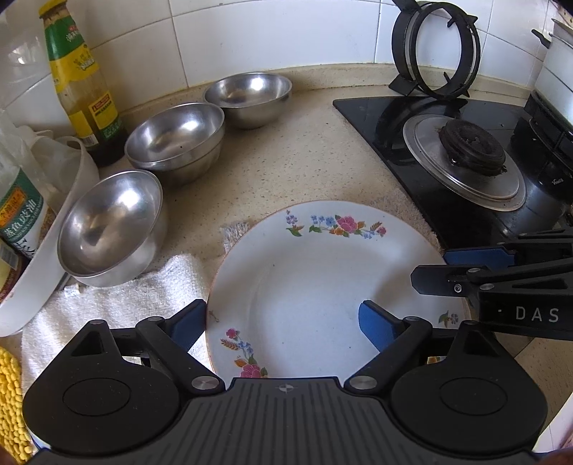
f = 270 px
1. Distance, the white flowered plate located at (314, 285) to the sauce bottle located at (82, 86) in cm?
34.4
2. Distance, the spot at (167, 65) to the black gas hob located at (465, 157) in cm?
42.4
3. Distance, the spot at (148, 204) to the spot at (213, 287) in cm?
12.5
